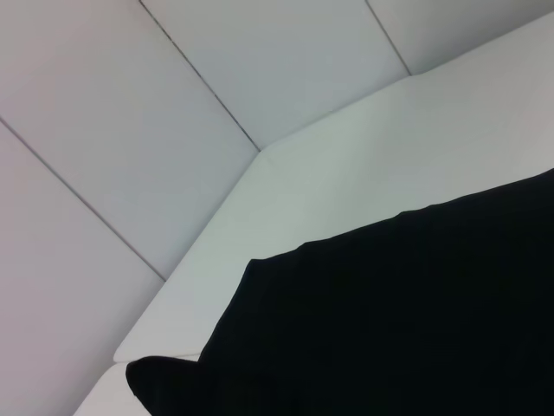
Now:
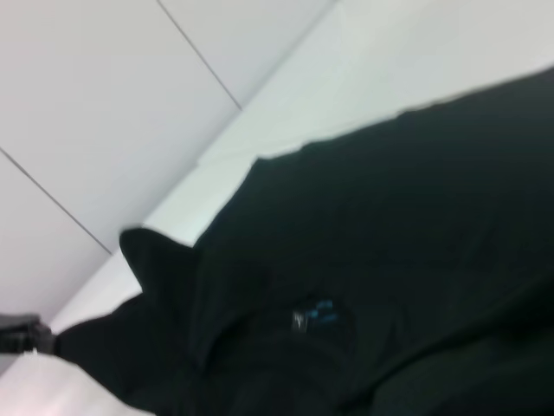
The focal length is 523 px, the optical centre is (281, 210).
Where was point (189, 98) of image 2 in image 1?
[98, 277]
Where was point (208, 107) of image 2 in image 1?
[122, 282]
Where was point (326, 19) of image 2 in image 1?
[250, 166]
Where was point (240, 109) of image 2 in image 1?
[161, 277]
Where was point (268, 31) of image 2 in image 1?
[188, 187]
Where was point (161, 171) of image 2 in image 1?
[66, 370]
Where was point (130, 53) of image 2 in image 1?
[23, 238]
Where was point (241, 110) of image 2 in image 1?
[162, 278]
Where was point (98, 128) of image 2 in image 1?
out of view
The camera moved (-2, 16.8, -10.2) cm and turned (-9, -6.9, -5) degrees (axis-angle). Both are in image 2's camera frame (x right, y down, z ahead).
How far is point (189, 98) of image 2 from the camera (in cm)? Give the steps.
Same point in image 1: (98, 277)
Lens distortion: small
Corrected for the turn = (98, 277) rotated by (9, 6.9, 5) degrees = (166, 181)
Shift in y = 181 - 98 = 83 px
Pixels from centre = 181 - 210 = -29 px
Depth = (focal length × move down - pixels from centre × move ahead) / shift = (523 × 16.8 - (-29) × (-10.2)) / 83 = (8786.4 - 295.8) / 83 = 8490.6 / 83 = 102.3 cm
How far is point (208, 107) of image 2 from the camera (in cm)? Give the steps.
Same point in image 1: (122, 282)
Lens distortion: small
Corrected for the turn = (122, 282) rotated by (9, 6.9, 5) degrees = (188, 188)
Shift in y = 188 - 107 = 81 px
Pixels from centre = 188 - 210 = -22 px
Depth = (focal length × move down - pixels from centre × move ahead) / shift = (523 × 16.8 - (-22) × (-10.2)) / 81 = (8786.4 - 224.4) / 81 = 8562 / 81 = 105.7 cm
